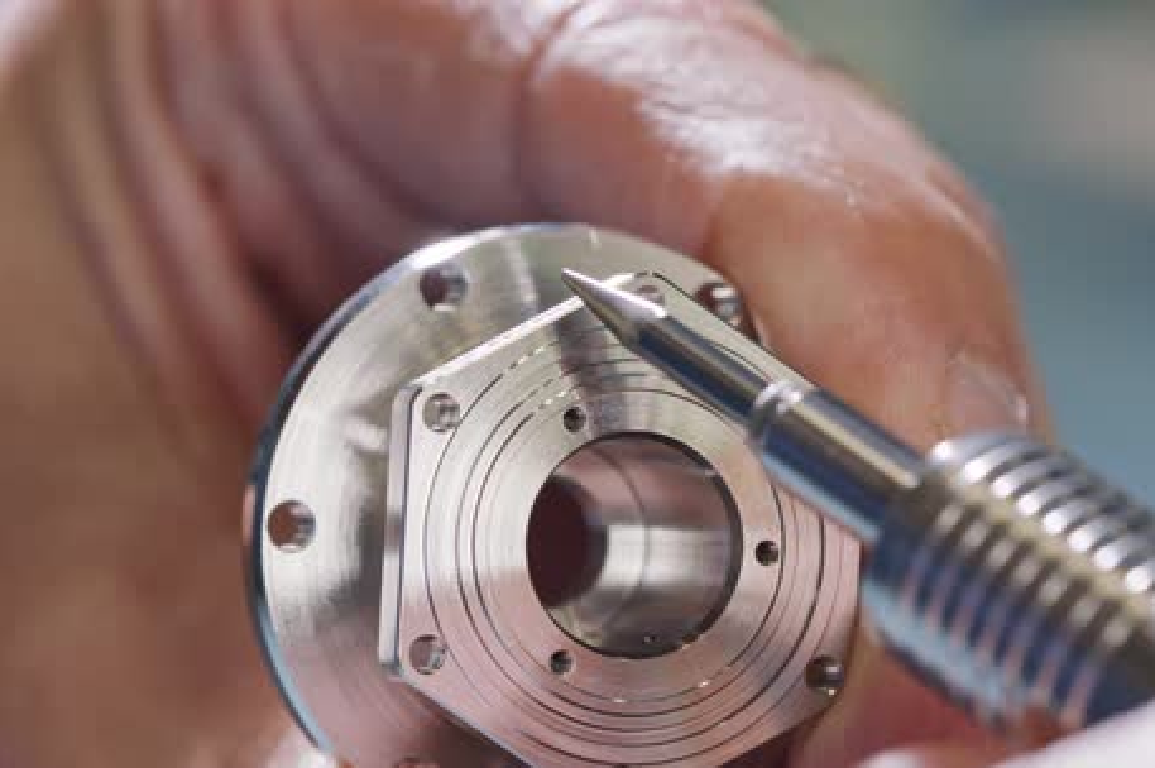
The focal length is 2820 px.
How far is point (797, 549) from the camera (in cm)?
20.9
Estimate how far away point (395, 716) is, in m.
0.21
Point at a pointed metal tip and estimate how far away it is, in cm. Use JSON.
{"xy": [612, 304], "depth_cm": 19.5}
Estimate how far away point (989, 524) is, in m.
0.16
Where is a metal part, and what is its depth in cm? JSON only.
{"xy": [989, 544], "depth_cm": 16.3}
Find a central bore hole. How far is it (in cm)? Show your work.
Pixel: (633, 546)
Edges: (628, 435), (638, 658)
Size in pixels = √((638 − 628)² + (658 − 435)²) = 223 px
Actual size ≈ 1.8 cm
Depth = focal length × actual size / size in pixels = 2820 × 1.8 / 223 = 22.8 cm
